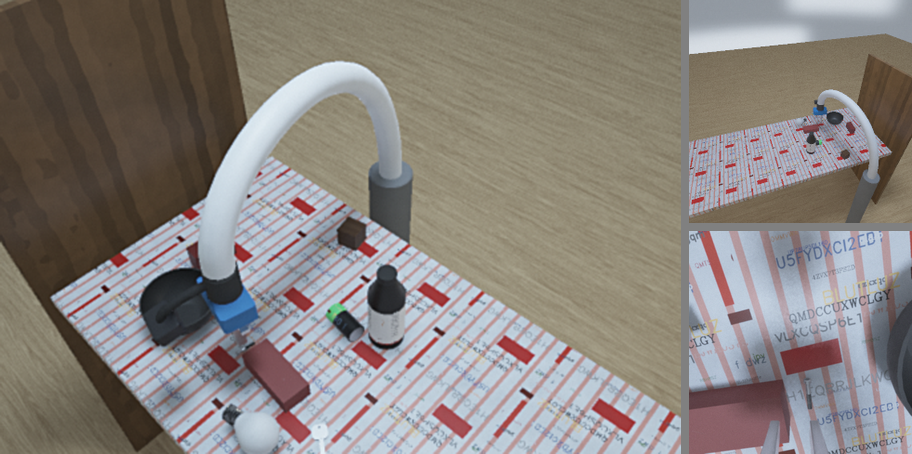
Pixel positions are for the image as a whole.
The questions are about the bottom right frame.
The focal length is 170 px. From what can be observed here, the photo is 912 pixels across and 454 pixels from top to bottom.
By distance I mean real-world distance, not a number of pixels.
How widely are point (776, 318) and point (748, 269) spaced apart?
0.153 feet

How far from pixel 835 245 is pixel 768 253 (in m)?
0.054

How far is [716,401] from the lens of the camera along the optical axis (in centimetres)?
14.5

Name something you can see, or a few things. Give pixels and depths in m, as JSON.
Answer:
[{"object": "block", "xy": [724, 418], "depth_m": 0.142}, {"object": "bolt", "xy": [808, 392], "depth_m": 0.165}]

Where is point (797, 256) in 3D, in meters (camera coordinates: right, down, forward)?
(-0.003, -0.071, 0.137)

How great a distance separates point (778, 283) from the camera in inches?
5.60

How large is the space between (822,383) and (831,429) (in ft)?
0.190

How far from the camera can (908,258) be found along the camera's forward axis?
0.140 metres

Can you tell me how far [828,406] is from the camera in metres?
0.177

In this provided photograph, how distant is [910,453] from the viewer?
0.198m

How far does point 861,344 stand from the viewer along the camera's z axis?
0.159m

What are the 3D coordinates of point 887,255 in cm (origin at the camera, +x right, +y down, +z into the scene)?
(7.2, -7.2, 13.9)

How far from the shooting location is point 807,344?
158 millimetres

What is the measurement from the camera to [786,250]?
0.136 meters

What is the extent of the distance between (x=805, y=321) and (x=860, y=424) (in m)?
0.129
